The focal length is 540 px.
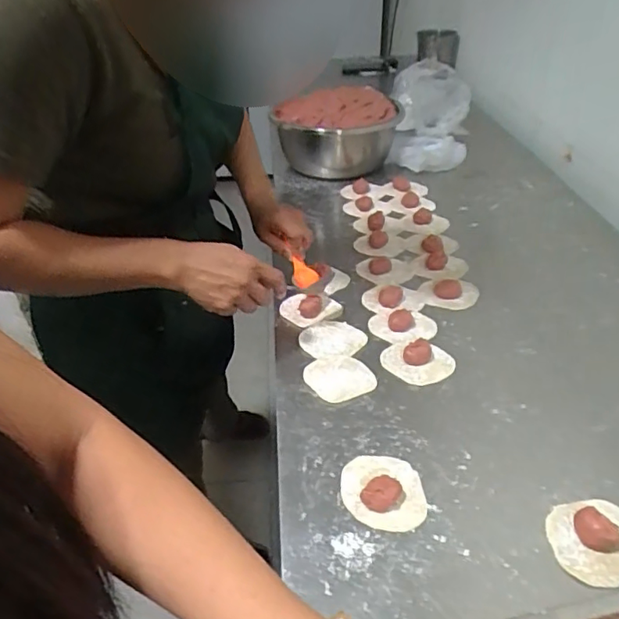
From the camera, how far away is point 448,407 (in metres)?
0.637

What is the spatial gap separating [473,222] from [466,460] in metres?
0.532

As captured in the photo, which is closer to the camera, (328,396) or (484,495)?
(484,495)

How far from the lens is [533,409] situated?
0.618 metres

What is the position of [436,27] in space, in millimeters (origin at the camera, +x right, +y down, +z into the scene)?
(398, -882, 1706)

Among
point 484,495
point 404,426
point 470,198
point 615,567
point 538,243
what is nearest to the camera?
point 615,567

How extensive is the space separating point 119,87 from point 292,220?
12.46 inches

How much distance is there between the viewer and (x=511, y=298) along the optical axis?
2.639 feet

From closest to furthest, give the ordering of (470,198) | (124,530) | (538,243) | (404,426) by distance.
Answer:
(124,530) < (404,426) < (538,243) < (470,198)

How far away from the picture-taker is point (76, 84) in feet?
1.773

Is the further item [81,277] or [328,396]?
[328,396]

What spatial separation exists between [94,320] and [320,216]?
491 mm

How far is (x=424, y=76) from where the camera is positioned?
1332mm

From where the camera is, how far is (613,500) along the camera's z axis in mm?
526

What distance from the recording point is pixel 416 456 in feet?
1.892

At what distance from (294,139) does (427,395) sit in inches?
31.16

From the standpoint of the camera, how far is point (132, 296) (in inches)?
29.22

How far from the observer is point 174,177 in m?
0.675

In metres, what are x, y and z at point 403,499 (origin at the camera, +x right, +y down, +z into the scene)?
(0.093, 0.187, 0.536)

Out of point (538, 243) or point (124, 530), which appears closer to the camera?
point (124, 530)

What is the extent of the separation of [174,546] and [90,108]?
453mm

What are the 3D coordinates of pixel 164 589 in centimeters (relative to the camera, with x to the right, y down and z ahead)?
(-8.2, 15.9, 30.9)

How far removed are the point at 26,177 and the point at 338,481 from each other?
430mm
